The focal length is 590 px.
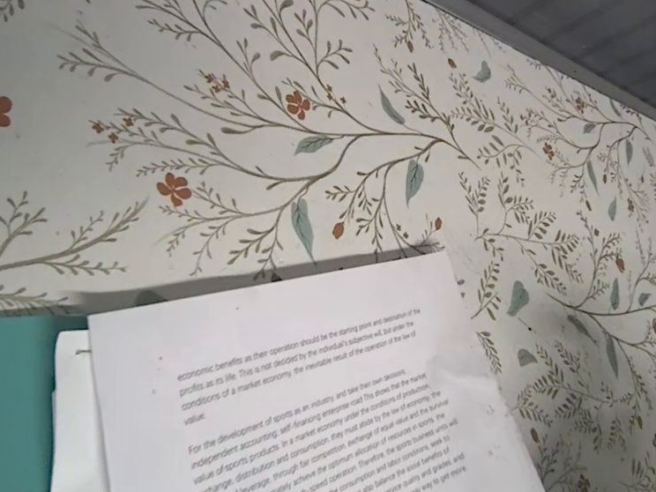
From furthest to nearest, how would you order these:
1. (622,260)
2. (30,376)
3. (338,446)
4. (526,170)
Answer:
(622,260) > (526,170) > (338,446) > (30,376)

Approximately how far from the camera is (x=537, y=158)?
1.562ft

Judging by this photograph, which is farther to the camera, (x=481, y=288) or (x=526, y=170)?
(x=526, y=170)

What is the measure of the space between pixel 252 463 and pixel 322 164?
14.9cm

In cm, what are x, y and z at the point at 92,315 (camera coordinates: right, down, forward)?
(-8.9, 2.5, 24.2)

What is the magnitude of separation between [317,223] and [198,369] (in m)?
0.098

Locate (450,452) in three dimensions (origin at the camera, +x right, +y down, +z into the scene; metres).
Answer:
(0.071, 0.110, 0.336)

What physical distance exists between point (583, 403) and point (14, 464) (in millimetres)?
374

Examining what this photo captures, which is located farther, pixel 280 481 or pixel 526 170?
pixel 526 170

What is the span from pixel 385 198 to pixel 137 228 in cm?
15.1

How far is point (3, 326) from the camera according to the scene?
0.223 metres

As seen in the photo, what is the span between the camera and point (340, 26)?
0.365 meters

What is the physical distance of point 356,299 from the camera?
1.055 ft

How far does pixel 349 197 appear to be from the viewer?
0.339 meters

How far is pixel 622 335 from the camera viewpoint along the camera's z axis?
0.499m

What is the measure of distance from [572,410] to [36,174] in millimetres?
374

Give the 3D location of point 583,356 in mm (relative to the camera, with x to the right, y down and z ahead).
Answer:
(203, 81, 452)

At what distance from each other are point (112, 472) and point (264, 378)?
7.2cm

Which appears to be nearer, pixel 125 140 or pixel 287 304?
pixel 125 140

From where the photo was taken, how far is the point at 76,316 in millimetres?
239

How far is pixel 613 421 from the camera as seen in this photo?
0.457 m

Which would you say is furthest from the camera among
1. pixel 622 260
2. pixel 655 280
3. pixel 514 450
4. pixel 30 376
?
pixel 655 280

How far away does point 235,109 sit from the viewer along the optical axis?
0.305 meters
